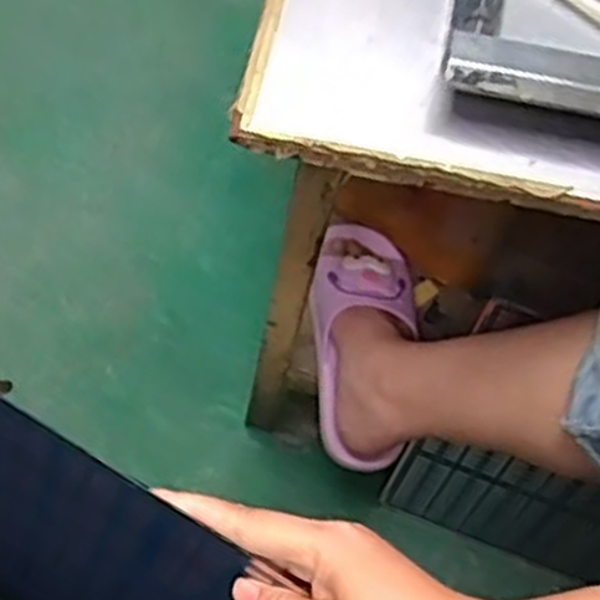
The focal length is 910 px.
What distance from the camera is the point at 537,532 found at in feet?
3.117

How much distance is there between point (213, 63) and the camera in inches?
50.50

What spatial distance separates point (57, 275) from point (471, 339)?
0.571 metres

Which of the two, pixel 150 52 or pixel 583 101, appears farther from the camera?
pixel 150 52

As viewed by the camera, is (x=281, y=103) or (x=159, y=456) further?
(x=159, y=456)

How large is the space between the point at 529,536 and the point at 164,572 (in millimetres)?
598

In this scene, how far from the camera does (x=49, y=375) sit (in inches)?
39.98

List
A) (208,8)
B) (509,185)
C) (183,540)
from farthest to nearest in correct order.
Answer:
(208,8)
(509,185)
(183,540)

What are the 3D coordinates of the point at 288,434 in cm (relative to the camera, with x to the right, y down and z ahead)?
(-1.4, 15.2, 101.7)

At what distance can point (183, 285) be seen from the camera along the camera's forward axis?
1112 millimetres

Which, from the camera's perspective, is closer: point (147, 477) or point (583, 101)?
point (583, 101)

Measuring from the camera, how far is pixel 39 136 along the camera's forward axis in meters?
1.216

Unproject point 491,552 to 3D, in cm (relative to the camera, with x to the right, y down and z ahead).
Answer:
(20.0, 26.8, 96.9)

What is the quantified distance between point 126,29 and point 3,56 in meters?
0.177

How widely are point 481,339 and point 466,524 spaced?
0.328 m

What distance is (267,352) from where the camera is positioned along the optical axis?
2.759 feet

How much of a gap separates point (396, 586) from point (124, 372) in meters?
0.713

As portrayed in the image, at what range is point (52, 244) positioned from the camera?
1120 mm

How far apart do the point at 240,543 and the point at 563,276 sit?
0.644 m

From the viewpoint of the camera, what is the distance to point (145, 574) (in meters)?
0.460

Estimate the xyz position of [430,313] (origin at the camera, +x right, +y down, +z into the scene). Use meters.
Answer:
(0.125, 0.016, 0.924)

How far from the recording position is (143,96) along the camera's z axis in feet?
4.148

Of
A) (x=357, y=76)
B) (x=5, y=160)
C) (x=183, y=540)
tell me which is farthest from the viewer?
(x=5, y=160)
